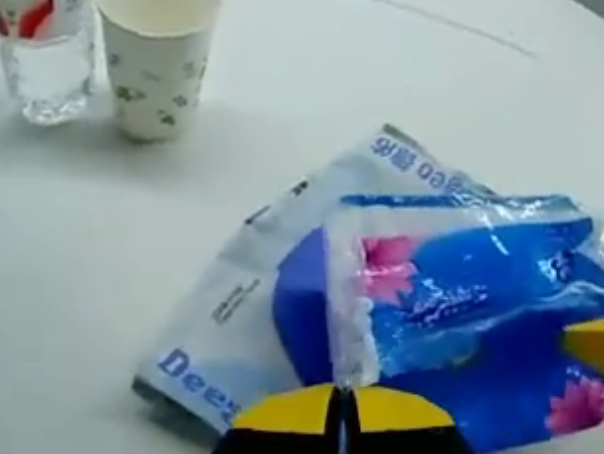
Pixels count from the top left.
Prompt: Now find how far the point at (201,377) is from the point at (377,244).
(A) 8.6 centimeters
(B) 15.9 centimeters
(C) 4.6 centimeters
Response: (A)

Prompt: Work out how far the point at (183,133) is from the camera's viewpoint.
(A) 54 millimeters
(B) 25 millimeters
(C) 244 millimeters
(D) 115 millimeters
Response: (C)

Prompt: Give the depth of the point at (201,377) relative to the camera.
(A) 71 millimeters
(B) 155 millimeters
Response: (B)

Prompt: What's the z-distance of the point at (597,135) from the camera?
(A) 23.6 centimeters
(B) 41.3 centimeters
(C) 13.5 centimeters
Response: (B)

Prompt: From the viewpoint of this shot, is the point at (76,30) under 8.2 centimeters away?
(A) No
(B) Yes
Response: (A)

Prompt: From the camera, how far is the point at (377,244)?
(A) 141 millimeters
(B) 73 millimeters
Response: (A)

